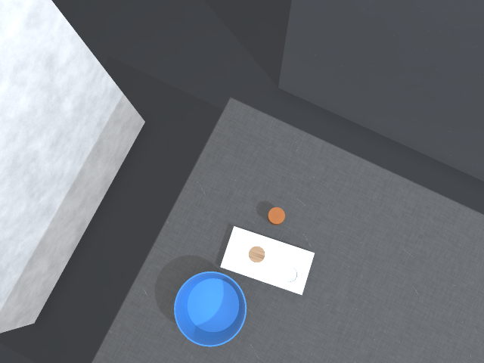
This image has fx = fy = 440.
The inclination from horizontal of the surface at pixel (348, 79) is 90 deg.
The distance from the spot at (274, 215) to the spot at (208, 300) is 16.5 cm.
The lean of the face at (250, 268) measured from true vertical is 90 deg.
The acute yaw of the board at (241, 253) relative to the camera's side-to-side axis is 18 deg.
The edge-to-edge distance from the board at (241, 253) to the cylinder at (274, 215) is 2.2 cm.
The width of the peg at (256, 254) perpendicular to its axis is 2.5 cm.
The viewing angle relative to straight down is 10 deg.
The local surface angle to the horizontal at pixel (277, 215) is 0 deg.
